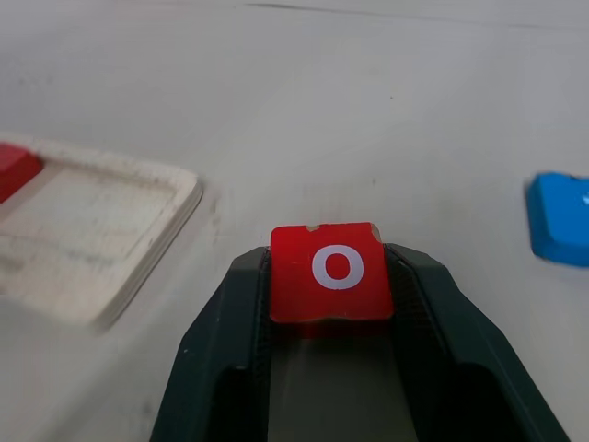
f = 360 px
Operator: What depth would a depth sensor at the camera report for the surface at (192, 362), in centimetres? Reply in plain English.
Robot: The depth is 6 centimetres.
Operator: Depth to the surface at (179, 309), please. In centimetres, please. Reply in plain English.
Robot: It's roughly 10 centimetres from the lens.
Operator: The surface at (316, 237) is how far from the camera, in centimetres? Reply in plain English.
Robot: Roughly 10 centimetres from the viewpoint.
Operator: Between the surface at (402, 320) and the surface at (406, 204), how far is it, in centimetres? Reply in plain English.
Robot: Estimated: 5 centimetres.
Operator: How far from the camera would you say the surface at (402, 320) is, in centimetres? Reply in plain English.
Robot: I'd say 8 centimetres.
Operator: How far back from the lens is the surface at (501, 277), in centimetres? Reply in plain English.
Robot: Maybe 10 centimetres.
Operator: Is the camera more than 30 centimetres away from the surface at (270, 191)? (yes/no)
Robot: No.
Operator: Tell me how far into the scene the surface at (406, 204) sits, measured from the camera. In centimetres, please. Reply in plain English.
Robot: Approximately 12 centimetres.
